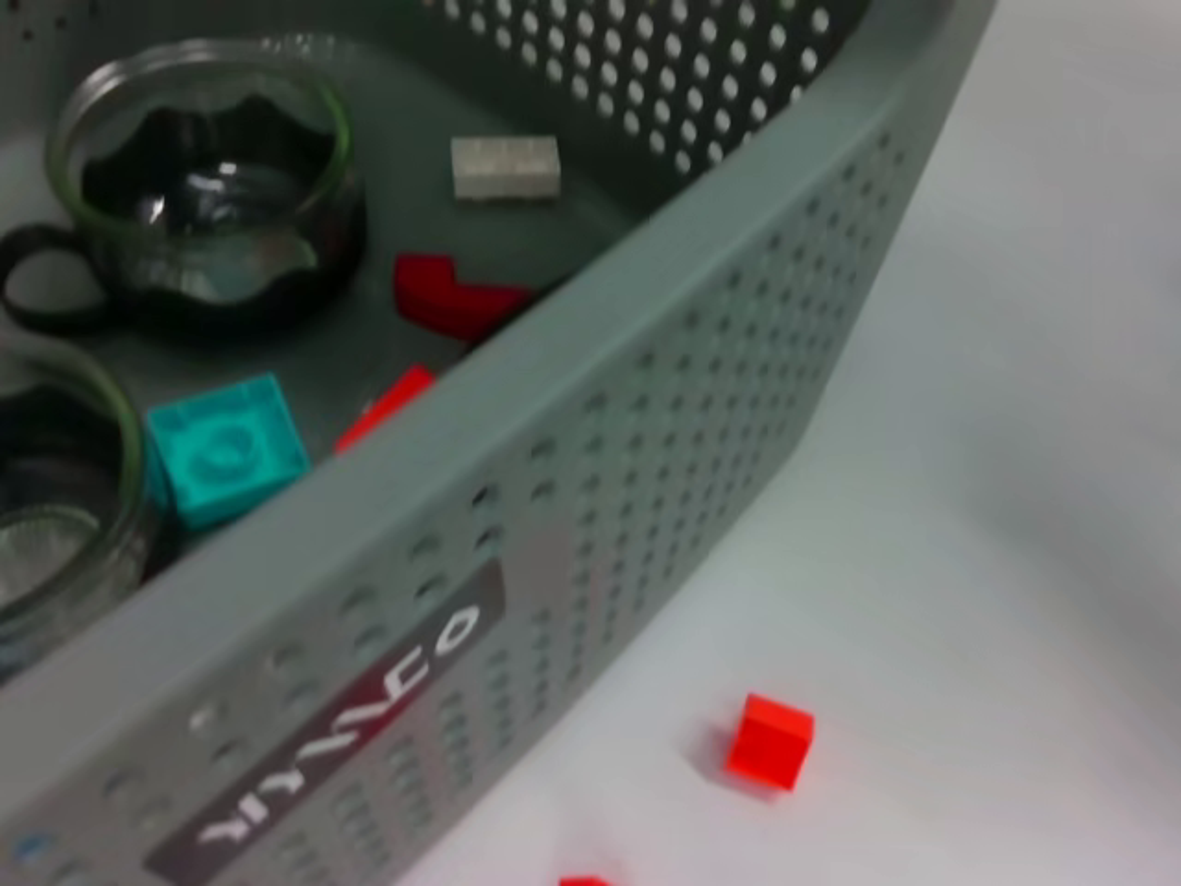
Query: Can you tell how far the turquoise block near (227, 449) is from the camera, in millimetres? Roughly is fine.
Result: 275
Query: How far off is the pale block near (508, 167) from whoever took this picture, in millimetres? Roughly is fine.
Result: 336
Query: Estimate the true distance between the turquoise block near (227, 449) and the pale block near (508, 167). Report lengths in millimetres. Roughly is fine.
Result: 123
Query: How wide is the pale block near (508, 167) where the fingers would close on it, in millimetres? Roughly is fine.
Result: 19
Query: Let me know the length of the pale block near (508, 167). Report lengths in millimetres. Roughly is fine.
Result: 32
